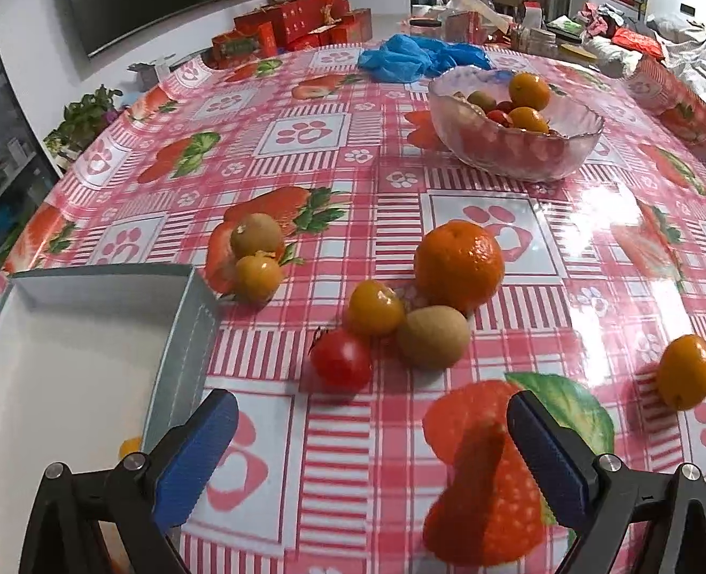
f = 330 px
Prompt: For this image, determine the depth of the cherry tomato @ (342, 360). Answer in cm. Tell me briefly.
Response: Approximately 11.8 cm.

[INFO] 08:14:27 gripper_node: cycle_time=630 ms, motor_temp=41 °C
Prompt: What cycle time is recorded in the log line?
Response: The recorded cycle time is 630 ms.

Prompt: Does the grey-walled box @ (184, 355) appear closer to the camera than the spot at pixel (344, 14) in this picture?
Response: yes

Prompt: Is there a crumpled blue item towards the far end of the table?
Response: Yes, a crumpled blue item lies towards the far end of the table.

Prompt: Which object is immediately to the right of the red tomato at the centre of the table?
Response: A brownish-green, rounded fruit is immediately to the right of the red tomato.

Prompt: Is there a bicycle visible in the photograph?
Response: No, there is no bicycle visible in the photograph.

